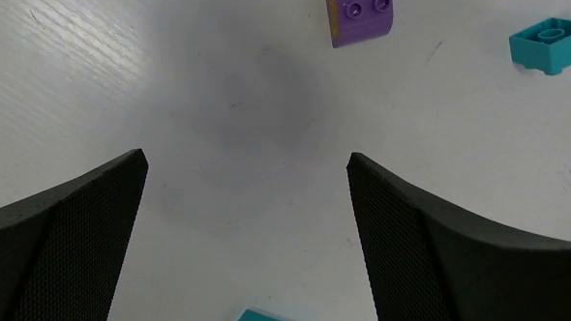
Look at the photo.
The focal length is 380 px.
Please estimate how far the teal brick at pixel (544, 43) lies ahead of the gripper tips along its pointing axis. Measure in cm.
About 9.2 centimetres.
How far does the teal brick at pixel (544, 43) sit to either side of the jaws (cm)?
Right 17.2 centimetres.
